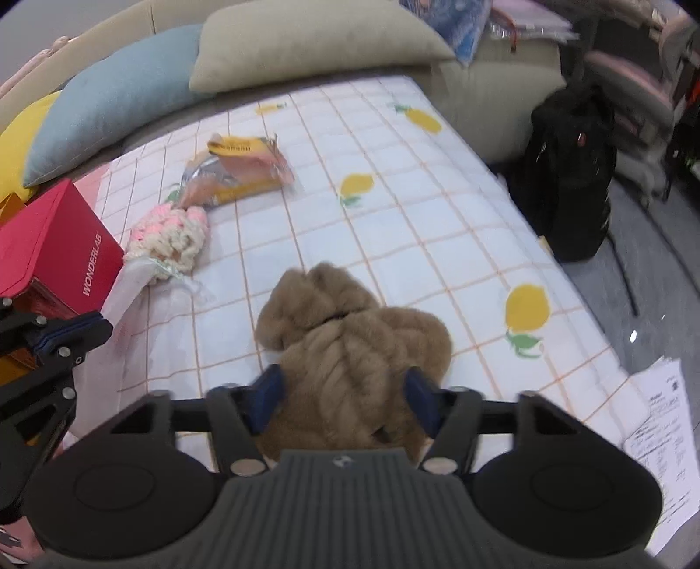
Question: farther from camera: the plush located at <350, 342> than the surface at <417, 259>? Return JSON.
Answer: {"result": false}

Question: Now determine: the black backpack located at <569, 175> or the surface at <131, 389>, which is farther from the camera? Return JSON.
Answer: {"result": "black backpack located at <569, 175>"}

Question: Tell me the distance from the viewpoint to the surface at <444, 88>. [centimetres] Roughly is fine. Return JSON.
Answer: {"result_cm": 53}

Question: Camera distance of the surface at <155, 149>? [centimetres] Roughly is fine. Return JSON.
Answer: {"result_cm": 39}

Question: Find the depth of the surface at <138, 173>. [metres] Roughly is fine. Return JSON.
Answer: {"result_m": 0.37}

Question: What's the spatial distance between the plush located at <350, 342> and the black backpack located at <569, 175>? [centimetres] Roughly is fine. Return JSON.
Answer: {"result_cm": 68}

